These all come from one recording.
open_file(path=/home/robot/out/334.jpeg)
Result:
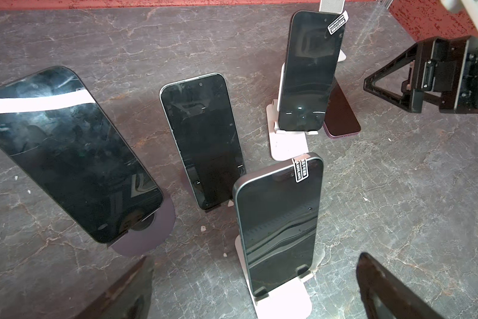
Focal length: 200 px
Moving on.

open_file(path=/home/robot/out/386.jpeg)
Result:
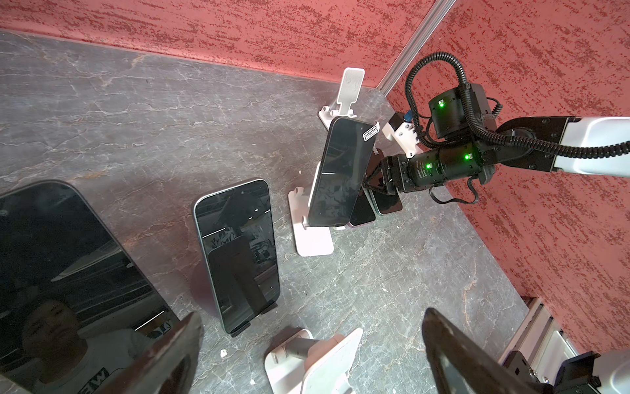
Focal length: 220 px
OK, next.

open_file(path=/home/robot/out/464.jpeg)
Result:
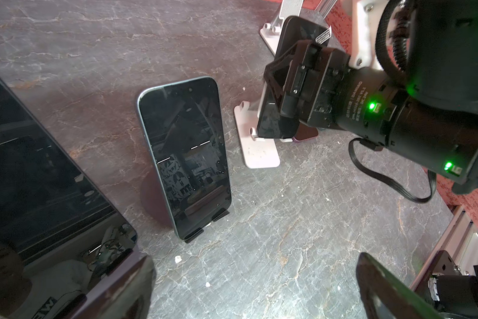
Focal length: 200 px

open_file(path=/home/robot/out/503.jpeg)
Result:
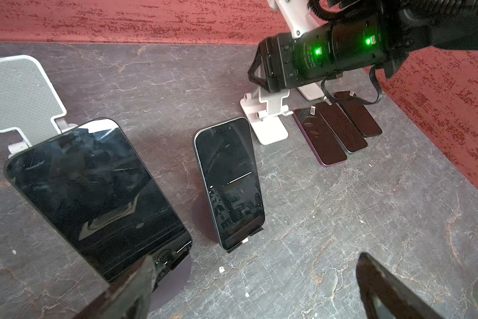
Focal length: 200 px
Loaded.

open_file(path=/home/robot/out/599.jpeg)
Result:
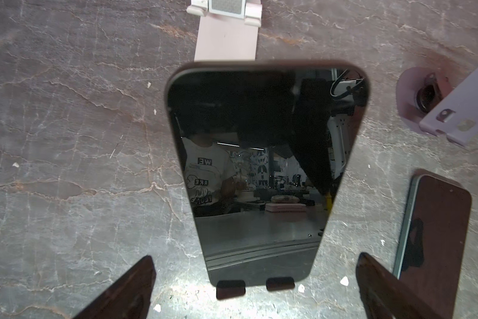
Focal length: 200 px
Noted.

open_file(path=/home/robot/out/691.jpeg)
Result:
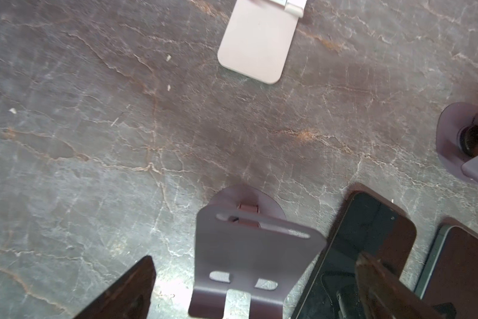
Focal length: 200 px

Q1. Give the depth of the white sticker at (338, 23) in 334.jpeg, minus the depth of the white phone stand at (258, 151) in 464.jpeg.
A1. -8 centimeters.

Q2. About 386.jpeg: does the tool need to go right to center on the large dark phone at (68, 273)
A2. No.

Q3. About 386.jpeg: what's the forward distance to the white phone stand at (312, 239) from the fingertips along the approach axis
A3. 23 centimeters.

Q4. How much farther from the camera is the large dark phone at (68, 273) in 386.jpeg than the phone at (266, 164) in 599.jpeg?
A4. 5 centimeters.

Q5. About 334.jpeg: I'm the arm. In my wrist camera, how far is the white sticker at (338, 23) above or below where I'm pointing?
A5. 10 centimeters up.

